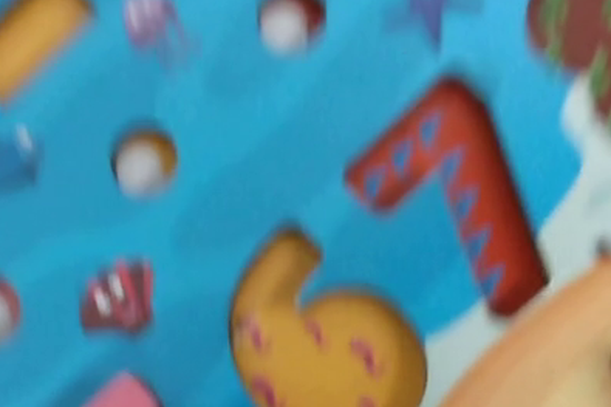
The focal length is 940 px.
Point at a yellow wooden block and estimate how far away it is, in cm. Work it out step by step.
Position in the image: (50, 11)
Edges: (6, 12), (50, 58)
Span in the image = √((50 - 6)² + (58 - 12)²) = 64 px
True span ≈ 1.2 cm
Depth = focal length · true span / span in the image = 940 · 1.2 / 64 = 17.6 cm
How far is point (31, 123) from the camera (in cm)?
17.2
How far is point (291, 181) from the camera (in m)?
0.165
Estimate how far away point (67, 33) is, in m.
0.174
